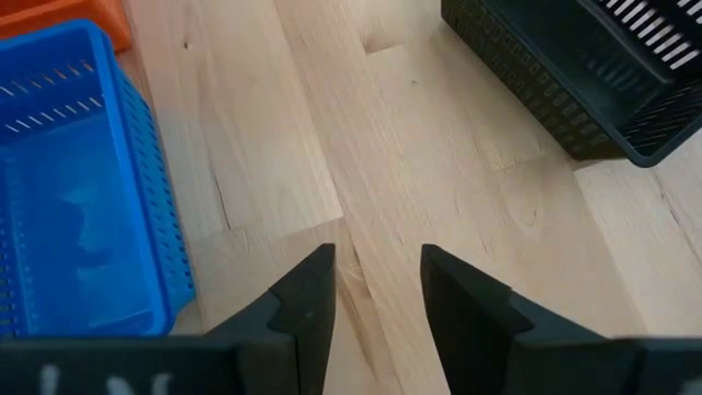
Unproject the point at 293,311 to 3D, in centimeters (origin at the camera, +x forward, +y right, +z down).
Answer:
(6.4, -1.0, 2.0)

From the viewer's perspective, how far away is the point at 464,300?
2.92 inches

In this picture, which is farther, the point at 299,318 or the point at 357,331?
the point at 357,331

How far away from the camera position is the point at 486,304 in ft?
0.221

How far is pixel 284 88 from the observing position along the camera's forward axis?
0.231m

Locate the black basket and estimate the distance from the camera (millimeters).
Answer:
[592, 66], 230 millimeters

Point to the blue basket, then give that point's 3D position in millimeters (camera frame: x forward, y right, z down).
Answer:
(66, 198), at (217, -175, 0)

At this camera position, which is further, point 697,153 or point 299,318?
point 697,153

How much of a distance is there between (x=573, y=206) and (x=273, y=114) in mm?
194

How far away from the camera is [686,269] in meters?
0.206

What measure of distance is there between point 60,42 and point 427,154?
0.201 meters

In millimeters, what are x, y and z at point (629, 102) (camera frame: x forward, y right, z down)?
(225, 179, -62)

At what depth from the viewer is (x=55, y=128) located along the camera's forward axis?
0.731 feet

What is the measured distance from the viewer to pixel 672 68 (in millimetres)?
222

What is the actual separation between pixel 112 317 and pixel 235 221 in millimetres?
88

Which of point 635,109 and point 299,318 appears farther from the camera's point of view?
point 635,109

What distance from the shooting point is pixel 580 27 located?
9.26 inches

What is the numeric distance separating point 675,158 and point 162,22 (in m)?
0.344

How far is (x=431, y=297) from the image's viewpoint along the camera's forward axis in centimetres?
9.5
